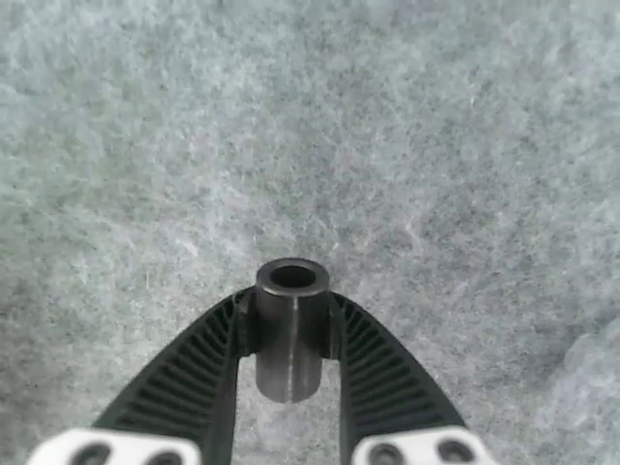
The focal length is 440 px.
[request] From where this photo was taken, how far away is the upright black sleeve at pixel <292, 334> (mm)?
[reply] 109 millimetres
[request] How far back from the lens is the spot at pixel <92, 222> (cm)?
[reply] 13.9 centimetres
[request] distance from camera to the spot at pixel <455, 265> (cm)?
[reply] 13.3 centimetres
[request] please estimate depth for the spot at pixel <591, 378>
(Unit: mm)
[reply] 126 millimetres
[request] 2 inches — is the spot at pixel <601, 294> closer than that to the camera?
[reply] no
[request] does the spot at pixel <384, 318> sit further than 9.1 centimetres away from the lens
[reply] yes
